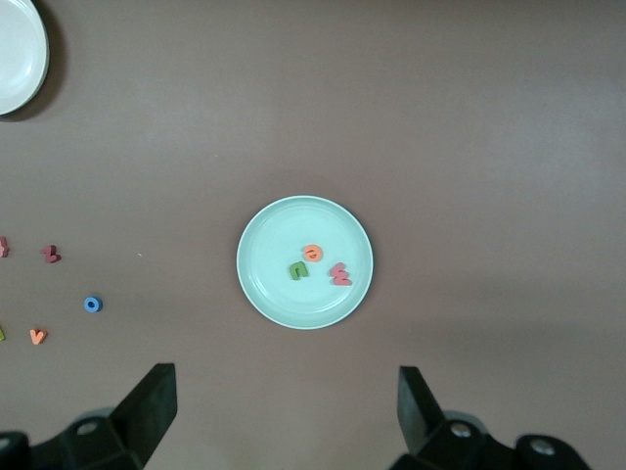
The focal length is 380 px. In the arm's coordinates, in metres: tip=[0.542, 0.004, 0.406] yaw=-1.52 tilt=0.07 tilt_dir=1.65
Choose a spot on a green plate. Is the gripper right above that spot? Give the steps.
Green plate: at (269, 236)
Spot straight below the gripper: (325, 244)
Error right in the picture: about -0.083 m
Error up in the picture: about 0.012 m
Picture right, in the arm's axes = (cos(yaw), sin(yaw)) = (cos(-1.52), sin(-1.52)) = (0.051, -0.999)
Picture up, in the arm's axes = (-sin(yaw), cos(yaw)) = (0.999, 0.051)
Move = error right * picture right + error up * picture up = -0.083 * (0.051, -0.999) + 0.012 * (0.999, 0.051) = (0.008, 0.084) m
Goal = tip + move = (0.542, 0.004) + (0.008, 0.084) = (0.550, 0.088) m
Length of the move = sqrt(0.008^2 + 0.084^2) = 0.084 m
Lined up (within 0.02 m)? 0.084 >= 0.02, so no
